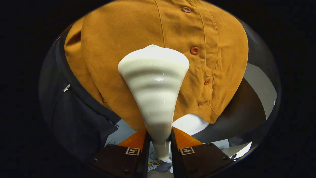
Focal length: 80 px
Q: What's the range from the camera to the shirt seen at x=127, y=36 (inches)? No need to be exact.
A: 4 inches
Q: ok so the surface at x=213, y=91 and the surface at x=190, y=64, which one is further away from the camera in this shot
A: the surface at x=213, y=91
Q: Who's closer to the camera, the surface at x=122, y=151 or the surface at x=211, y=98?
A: the surface at x=122, y=151
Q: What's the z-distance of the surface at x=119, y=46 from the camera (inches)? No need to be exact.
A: 4 inches
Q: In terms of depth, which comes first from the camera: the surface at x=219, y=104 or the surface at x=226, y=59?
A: the surface at x=226, y=59
